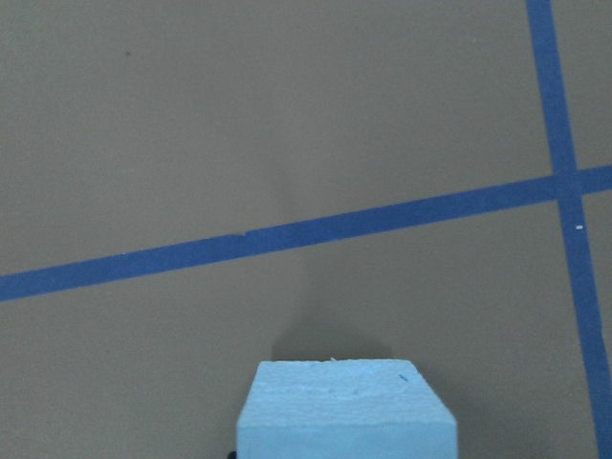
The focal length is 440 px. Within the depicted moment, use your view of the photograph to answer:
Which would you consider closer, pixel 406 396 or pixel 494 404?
pixel 406 396

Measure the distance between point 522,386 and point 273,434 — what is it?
0.395 ft

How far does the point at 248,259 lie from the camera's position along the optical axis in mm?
179

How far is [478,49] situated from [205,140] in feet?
0.381

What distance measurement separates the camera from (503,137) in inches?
7.07

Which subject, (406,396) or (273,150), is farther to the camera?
(273,150)

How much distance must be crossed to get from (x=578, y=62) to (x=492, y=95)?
0.037 metres

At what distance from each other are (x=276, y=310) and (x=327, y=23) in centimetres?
11.7

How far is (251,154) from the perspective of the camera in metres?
0.178

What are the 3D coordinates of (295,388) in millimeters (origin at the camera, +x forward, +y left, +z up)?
(141, 4, -50)

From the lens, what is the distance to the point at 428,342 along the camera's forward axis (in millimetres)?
181

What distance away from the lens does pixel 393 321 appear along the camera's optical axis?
0.181 metres

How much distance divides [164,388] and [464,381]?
122 mm

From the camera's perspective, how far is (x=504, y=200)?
180 mm

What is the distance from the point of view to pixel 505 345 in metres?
0.182

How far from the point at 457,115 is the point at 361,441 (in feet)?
0.424

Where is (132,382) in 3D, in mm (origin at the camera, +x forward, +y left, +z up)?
(180, 70, -62)

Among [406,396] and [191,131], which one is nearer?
[406,396]

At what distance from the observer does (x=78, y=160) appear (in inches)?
6.99

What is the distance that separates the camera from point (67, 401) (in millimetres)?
180

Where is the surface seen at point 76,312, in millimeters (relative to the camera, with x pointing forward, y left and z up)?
(179, 92, -33)
